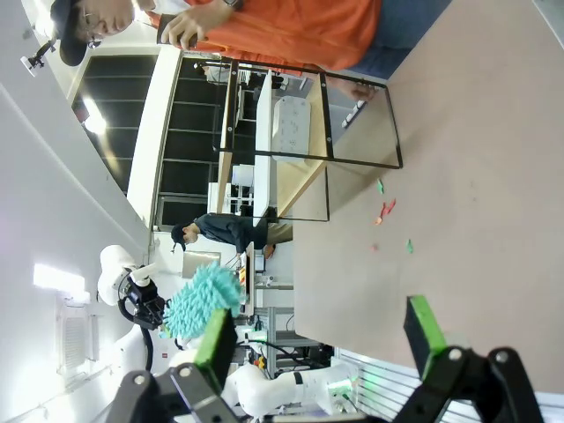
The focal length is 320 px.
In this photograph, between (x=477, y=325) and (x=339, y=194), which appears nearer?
(x=477, y=325)

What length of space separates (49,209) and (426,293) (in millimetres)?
2879

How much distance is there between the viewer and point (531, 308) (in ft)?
0.91

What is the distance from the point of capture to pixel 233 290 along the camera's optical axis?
0.50 m

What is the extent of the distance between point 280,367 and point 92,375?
250.8 cm

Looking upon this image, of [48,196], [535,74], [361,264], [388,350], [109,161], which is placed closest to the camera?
[535,74]

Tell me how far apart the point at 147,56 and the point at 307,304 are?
573.4cm

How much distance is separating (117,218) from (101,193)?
2.447 ft

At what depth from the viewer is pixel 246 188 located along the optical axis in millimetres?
4742

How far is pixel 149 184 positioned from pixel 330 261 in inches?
186.42

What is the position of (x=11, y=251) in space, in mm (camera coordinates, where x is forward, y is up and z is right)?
(1730, -217, -1900)

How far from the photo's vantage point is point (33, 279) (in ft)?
6.76

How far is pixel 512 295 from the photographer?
12.16 inches

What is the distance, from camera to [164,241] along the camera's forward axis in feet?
17.53

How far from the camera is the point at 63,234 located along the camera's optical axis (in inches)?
103.30

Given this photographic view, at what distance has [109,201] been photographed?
3807 mm

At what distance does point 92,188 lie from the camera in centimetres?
322.6

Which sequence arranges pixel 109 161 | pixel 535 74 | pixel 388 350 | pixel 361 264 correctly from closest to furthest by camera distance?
pixel 535 74
pixel 388 350
pixel 361 264
pixel 109 161

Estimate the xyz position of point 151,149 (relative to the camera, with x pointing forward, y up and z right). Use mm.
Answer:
(5025, 1205, -2099)

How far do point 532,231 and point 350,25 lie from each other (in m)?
0.60

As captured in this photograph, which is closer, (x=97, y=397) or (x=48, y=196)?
(x=48, y=196)

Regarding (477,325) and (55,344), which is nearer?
(477,325)

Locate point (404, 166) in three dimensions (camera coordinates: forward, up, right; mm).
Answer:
(559, 102, 239)
